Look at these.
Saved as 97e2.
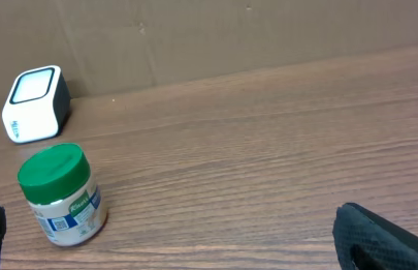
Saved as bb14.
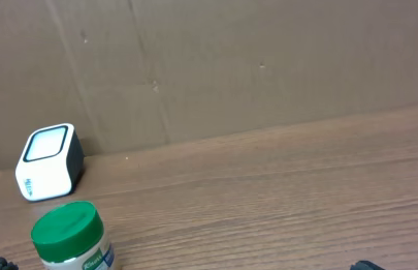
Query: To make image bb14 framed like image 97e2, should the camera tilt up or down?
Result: Down
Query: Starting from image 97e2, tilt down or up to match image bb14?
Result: Up
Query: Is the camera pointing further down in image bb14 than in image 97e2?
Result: No
